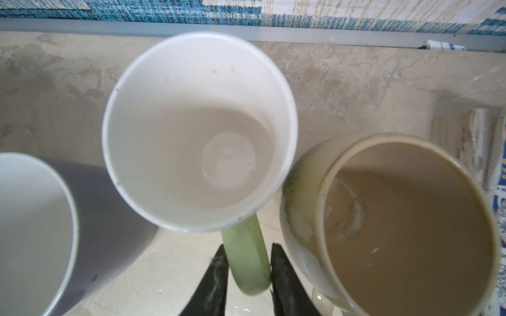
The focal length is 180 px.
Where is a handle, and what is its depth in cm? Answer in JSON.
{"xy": [247, 273], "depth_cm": 8.2}
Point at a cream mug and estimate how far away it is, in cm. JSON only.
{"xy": [405, 219], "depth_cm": 13.0}
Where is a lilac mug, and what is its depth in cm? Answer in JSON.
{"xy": [103, 219], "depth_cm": 10.2}
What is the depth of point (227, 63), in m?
0.09
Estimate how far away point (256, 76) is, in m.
0.09
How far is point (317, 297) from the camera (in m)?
0.16
